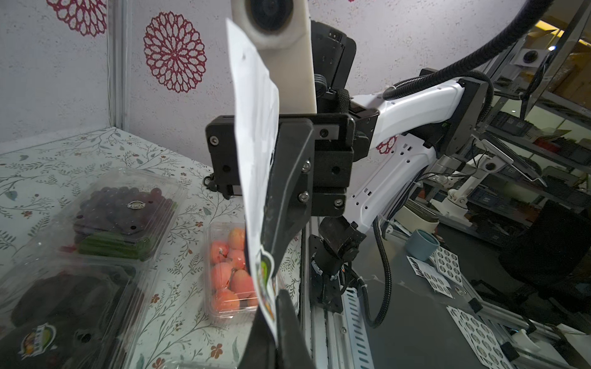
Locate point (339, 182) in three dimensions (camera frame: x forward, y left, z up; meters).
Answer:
(0.140, -0.028, 0.001)

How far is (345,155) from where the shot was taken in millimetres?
134

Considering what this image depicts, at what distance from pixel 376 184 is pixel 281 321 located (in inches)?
14.58

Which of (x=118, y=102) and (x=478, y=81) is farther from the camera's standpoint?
(x=118, y=102)

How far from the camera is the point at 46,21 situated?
43.5 cm

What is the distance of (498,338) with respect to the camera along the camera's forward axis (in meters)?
0.568

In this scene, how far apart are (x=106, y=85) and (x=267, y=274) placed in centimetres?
88.1

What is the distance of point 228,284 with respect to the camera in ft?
1.065

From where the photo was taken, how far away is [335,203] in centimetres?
14.3

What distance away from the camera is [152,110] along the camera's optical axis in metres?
0.694

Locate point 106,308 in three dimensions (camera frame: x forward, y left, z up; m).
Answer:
(0.218, 0.212, -0.131)

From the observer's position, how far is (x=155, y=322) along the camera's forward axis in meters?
0.290

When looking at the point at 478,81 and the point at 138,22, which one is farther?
the point at 138,22

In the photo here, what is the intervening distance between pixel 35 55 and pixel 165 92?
28.8 cm

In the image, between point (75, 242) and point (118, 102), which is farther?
point (118, 102)

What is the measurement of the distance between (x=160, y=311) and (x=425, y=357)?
498 mm

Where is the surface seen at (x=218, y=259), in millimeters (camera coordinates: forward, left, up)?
(351, 134, -120)

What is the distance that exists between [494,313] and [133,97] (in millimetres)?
1270

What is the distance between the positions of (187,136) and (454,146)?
752mm

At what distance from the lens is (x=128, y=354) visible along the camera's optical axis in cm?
21.6

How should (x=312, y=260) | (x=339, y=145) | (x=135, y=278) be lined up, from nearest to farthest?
1. (x=339, y=145)
2. (x=135, y=278)
3. (x=312, y=260)

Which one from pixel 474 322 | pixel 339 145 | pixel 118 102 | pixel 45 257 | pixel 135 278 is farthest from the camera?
pixel 118 102

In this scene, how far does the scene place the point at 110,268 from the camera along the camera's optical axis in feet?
0.839
